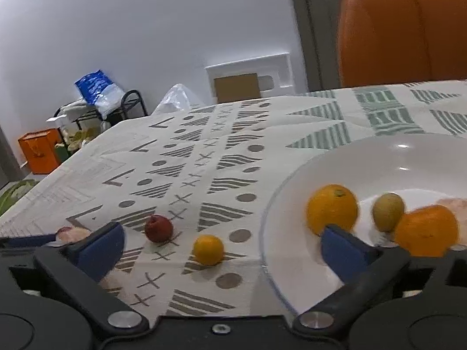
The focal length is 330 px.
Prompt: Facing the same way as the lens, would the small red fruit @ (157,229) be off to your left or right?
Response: left

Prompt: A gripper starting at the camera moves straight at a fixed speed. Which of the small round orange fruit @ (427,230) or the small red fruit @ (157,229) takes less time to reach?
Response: the small round orange fruit

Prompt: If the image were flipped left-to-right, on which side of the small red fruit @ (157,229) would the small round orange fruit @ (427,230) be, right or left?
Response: left

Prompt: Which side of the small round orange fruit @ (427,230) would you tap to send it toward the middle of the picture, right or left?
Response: right

